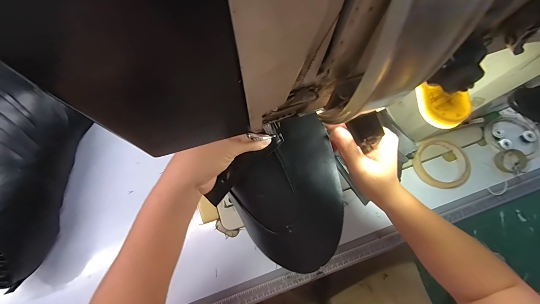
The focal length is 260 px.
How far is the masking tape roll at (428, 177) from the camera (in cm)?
45.4
